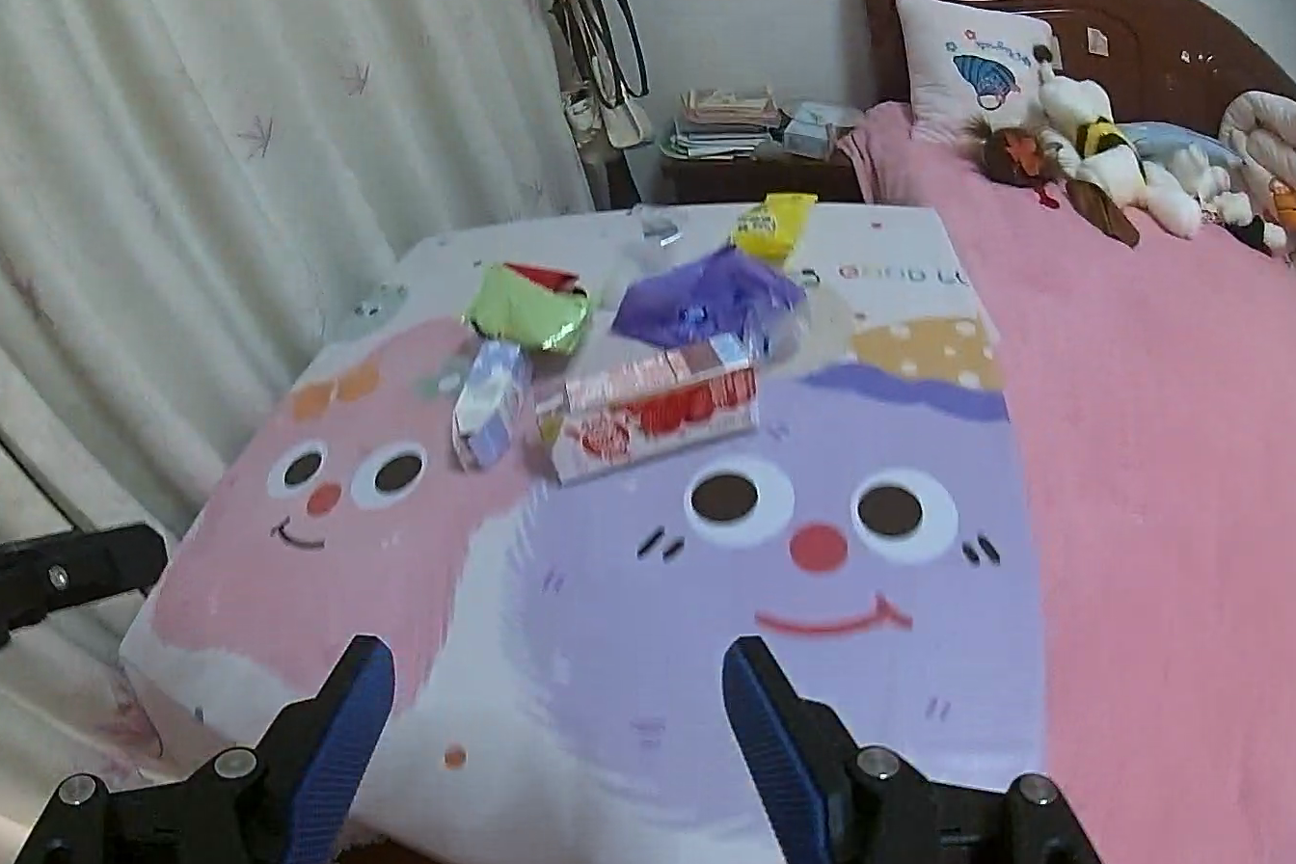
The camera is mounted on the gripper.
Find the true width of the pink carton. A rough figure will do.
6 centimeters
Along whichever side is longest, how long is the pink carton? A rough figure will do.
13 centimeters
Depth to the pink carton, please. A rough figure will do.
36 centimeters
I'm wondering how far the pink carton at (x=696, y=392) is from the yellow wrapper at (x=770, y=228). A rough figure will do.
26 centimeters
